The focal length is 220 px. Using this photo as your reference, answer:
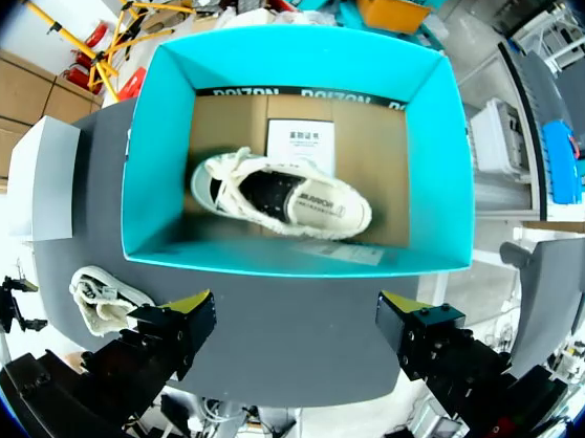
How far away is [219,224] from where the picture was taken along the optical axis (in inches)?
13.53

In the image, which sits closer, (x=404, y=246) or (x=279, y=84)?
(x=279, y=84)

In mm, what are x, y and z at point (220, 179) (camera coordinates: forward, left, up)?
(275, 93, 51)

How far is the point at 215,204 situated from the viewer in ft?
0.960

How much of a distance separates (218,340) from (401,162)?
17.98 inches

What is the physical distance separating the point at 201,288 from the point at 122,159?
31.6 cm

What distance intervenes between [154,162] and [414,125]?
40.1 centimetres

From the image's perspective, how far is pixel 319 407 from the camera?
1.172 feet

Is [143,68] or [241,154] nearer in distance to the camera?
[241,154]

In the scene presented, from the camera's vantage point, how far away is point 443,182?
0.245m

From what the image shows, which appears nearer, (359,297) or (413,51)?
(413,51)

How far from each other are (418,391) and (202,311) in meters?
0.657

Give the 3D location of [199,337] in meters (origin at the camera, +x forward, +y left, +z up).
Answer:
(0.083, 0.042, -0.054)

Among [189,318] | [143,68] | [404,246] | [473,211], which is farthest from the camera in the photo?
[143,68]

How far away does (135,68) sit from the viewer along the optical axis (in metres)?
1.110

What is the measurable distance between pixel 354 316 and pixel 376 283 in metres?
0.071

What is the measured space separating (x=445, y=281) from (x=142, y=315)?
1.838ft

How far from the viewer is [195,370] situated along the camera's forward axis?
1.171 feet

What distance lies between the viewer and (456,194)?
0.719 ft

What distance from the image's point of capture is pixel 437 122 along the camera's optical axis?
244 millimetres

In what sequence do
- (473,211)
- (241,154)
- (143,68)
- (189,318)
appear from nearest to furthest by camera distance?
(189,318)
(473,211)
(241,154)
(143,68)

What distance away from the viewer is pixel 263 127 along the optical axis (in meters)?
0.344

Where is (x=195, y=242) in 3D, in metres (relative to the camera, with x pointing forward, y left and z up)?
(0.316, 0.148, -0.036)
